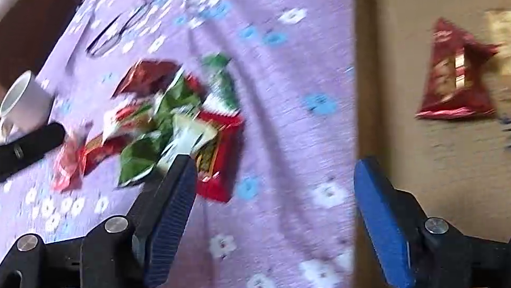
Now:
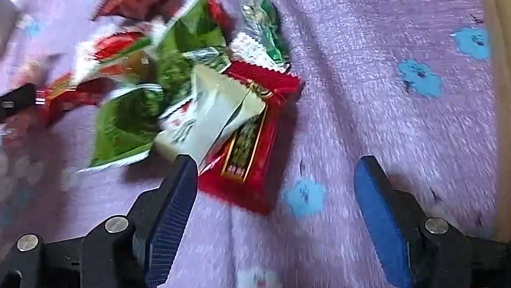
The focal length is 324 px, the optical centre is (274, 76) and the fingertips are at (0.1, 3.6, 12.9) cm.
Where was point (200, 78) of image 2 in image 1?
[179, 120]
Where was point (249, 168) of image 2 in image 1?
[211, 172]
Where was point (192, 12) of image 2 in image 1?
[177, 84]
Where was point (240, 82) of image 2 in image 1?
[204, 121]
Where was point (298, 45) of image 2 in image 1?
[244, 96]
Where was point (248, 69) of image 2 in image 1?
[211, 114]
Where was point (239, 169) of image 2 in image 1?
[205, 172]
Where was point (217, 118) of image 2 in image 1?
[188, 142]
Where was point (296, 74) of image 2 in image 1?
[242, 114]
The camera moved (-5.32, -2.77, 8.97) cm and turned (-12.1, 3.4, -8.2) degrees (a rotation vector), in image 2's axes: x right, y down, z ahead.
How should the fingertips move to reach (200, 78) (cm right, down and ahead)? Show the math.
Same point in image 1: (179, 120)
Lens distortion: too large to triangulate
Depth by eye ≈ 13.7 cm
Right of the camera = (x - centre x) × depth / focal length = (200 - 274) × 13.7 / 324 = -3.1 cm
Down from the camera = (y - centre y) × depth / focal length = (78 - 76) × 13.7 / 324 = 0.1 cm
Offset = (right, down, depth) - fingertips = (-3.1, 0.1, 13.7) - (0.1, 3.6, 12.9) = (-3.2, -3.5, 0.8) cm
Between the fingers? no
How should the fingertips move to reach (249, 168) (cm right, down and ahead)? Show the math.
Same point in image 1: (211, 172)
Lens distortion: small
Corrected for the turn = (211, 172) rotated by (12.1, -3.4, 8.2) degrees = (185, 91)
Shift in y = 91 - 168 = -77 px
Pixels from centre = 91 - 76 = 15 px
Depth = (focal length × move down - pixels from centre × move ahead) / shift = (324 × (-2.77) - 15 × 8.97) / (-77) = (-897.48 - 134.55) / (-77) = -1032.03 / (-77) = 13.4 cm
Right of the camera = (x - centre x) × depth / focal length = (249 - 274) × 13.4 / 324 = -1.0 cm
Down from the camera = (y - centre y) × depth / focal length = (168 - 76) × 13.4 / 324 = 3.8 cm
Offset = (right, down, depth) - fingertips = (-1.0, 3.8, 13.4) - (0.1, 3.6, 12.9) = (-1.1, 0.2, 0.5) cm
Between the fingers? yes
